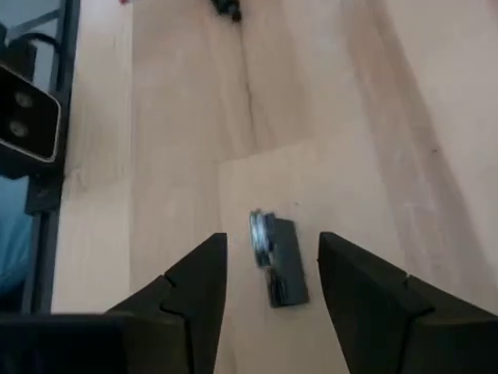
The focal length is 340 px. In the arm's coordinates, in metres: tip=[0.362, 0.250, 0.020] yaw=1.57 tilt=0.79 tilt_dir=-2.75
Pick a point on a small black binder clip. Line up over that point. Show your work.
Small black binder clip: at (277, 259)
Where the gripper would land: (285, 255)
Error right in the image: about -0.003 m
Error up in the image: about -0.002 m
Image right, in the arm's axes = (cos(yaw), sin(yaw)) = (cos(1.57), sin(1.57)) = (0.001, 1.000)
Image up, in the arm's axes = (-sin(yaw), cos(yaw)) = (-1.000, 0.001)
Move = error right * image right + error up * image up = -0.003 * (0.001, 1.000) + (-0.002) * (-1.000, 0.001) = (0.002, -0.003) m
Goal = tip + move = (0.362, 0.250) + (0.002, -0.003) = (0.364, 0.247) m
Length of the move = sqrt(0.002^2 + (-0.003)^2) = 0.004 m
Lined up to begin with (within 0.02 m)? 0.004 < 0.02, so yes
